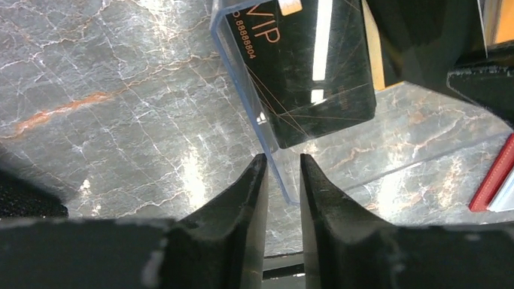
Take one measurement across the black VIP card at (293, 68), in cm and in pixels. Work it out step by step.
Actual size ≈ 5.4 cm
Opposite edges: (253, 82), (366, 44)
Apparent size = sqrt((366 - 253)^2 + (82 - 44)^2) = 119 px
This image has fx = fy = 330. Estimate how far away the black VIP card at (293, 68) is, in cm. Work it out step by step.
Distance from the camera = focal length * actual size / apparent size = 330 * 5.4 / 119 = 15.0 cm
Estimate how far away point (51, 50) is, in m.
0.151
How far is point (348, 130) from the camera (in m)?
0.213
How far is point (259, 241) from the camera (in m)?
0.113
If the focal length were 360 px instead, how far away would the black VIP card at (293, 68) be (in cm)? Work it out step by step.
Distance from the camera = focal length * actual size / apparent size = 360 * 5.4 / 119 = 16.3 cm
